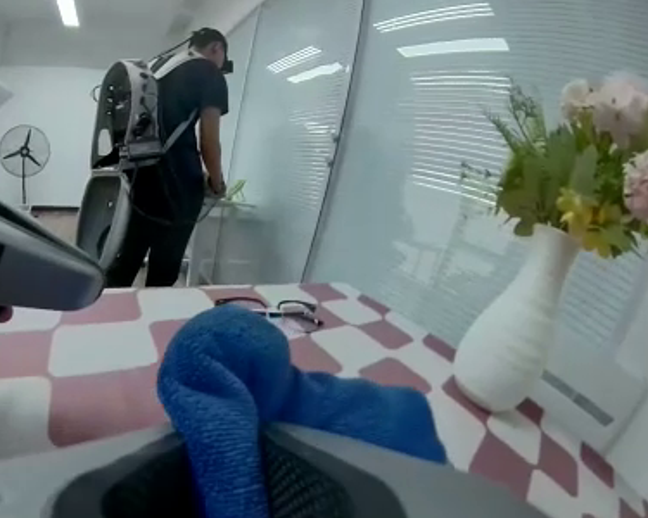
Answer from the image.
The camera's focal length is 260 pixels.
point (104, 468) distance from lens = 1.5 inches
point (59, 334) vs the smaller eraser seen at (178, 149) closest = no smaller eraser visible
farther one between point (374, 204) and point (102, 384) = point (374, 204)
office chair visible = false
